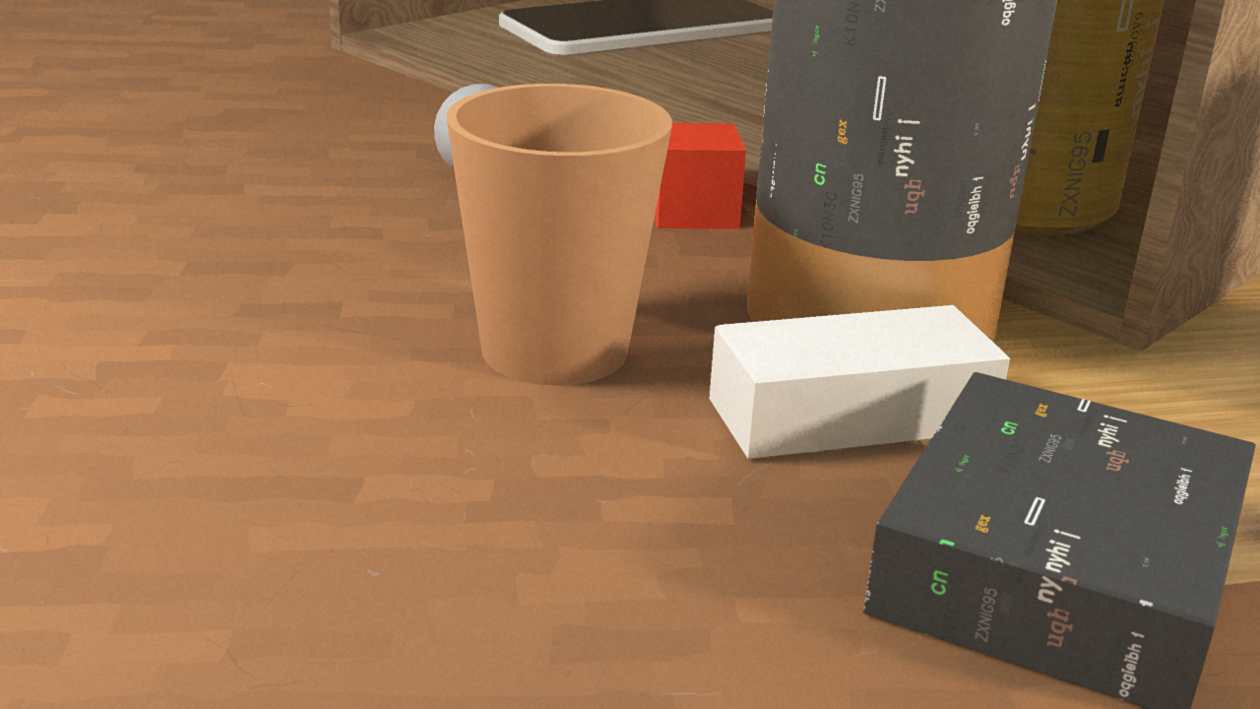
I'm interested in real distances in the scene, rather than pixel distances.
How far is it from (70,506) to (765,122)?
24.4cm

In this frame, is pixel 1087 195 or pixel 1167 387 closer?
pixel 1167 387

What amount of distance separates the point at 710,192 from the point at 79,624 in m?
0.306

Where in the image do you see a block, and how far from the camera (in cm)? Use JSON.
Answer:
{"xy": [702, 177], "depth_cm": 55.5}

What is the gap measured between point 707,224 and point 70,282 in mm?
240

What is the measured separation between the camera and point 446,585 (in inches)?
13.88

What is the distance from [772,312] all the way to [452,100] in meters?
0.186

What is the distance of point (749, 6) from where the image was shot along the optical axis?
0.823 m

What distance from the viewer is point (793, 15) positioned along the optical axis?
434 millimetres

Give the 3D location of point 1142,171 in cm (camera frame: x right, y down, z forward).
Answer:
(22.6, -8.1, 62.2)

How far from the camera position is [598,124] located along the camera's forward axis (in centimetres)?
46.0

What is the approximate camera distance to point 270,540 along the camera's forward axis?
14.42 inches

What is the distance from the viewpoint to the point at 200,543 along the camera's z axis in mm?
364

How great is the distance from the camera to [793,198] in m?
0.454

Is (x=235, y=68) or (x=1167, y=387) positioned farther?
(x=235, y=68)

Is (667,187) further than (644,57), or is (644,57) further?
(644,57)

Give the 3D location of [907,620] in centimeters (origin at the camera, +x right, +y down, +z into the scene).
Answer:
(6.7, 6.5, 34.3)

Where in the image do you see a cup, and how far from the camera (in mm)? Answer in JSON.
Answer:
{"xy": [557, 223], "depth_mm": 412}

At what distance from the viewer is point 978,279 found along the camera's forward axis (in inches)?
18.01
